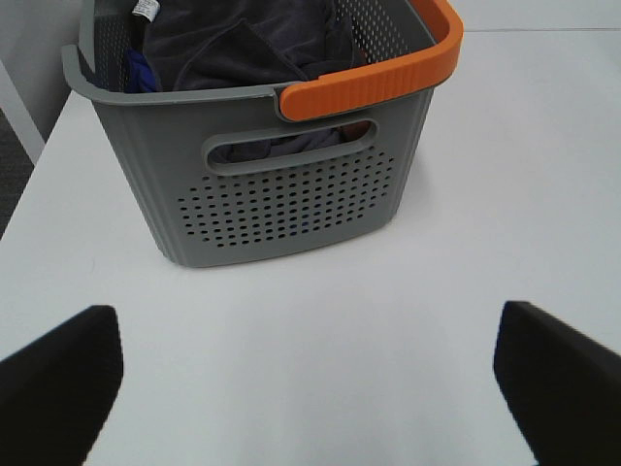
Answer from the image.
Seen from the wrist camera, the dark navy-purple towel near (x=238, y=40) sits off the gripper axis vertically, at 0.06 m up.
The axial distance from the jaws to the grey perforated basket near (x=282, y=194) is 0.24 m.
The grey perforated basket near (x=282, y=194) lies to the gripper's left.
In camera coordinates, the dark navy-purple towel near (x=238, y=40) has a depth of 0.47 m.
The left/right gap between the gripper fingers and the dark navy-purple towel near (x=238, y=40) measures 0.06 m left.
